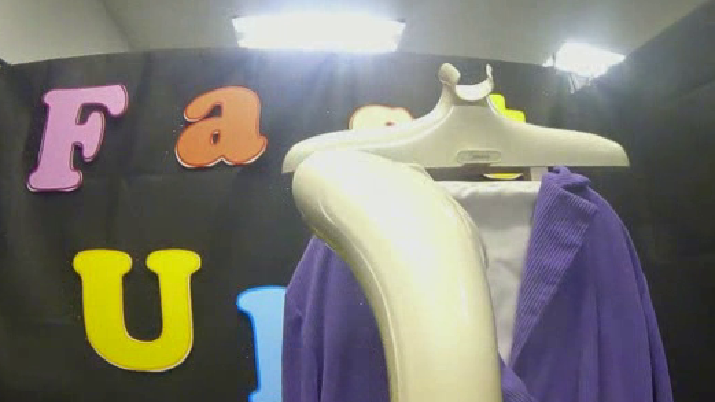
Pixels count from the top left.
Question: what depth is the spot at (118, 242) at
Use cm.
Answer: Estimated at 90.5 cm.

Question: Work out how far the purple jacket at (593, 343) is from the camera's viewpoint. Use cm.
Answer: It's roughly 34.6 cm from the lens.

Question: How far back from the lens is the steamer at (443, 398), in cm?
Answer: About 10.1 cm.

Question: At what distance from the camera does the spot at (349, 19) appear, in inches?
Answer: It's 111.3 in away.

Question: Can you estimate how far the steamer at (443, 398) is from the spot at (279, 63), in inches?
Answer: Just about 44.7 in.

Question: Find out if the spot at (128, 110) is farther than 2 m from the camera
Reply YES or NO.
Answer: NO.

